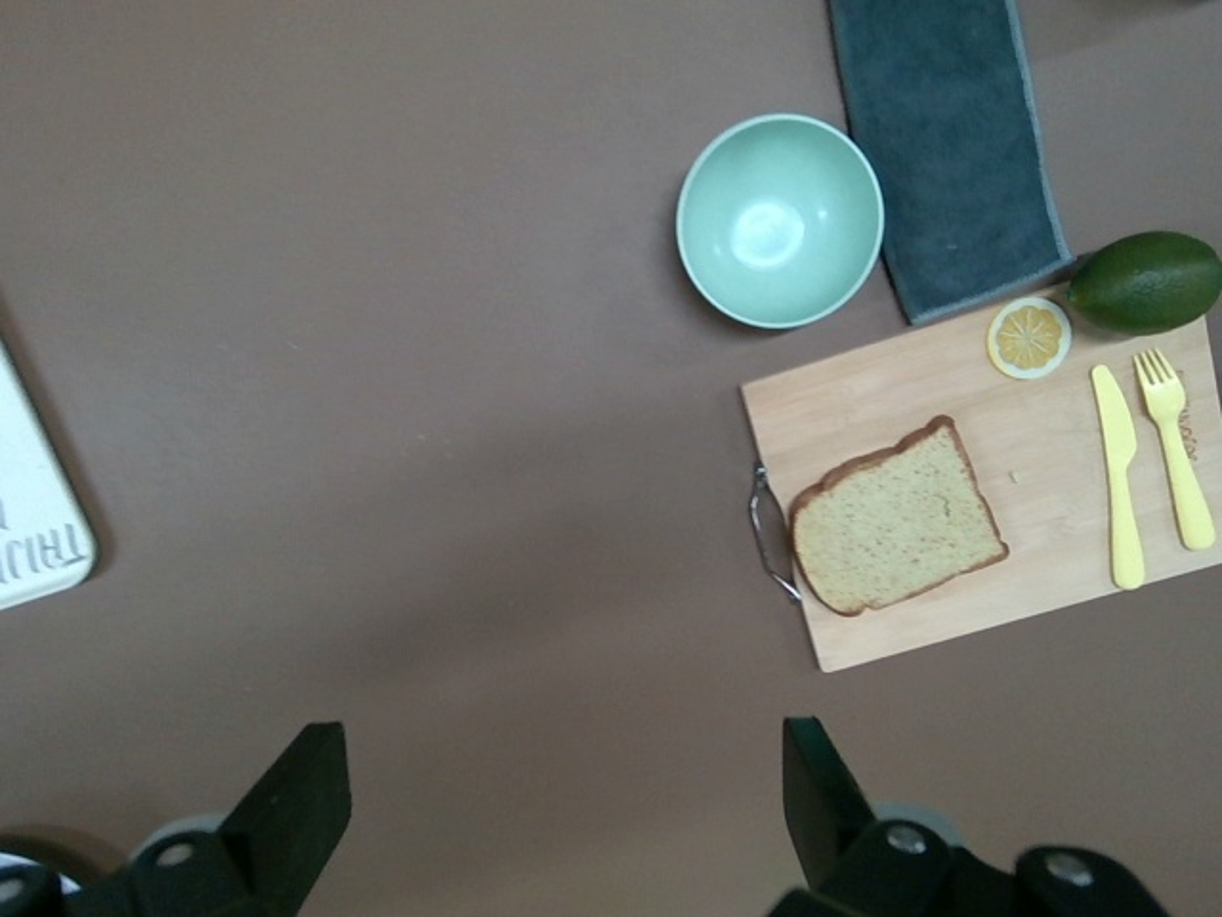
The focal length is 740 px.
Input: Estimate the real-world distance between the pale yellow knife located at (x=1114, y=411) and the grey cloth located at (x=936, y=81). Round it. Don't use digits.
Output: Twenty-seven centimetres.
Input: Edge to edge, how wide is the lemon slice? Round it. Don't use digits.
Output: Six centimetres.
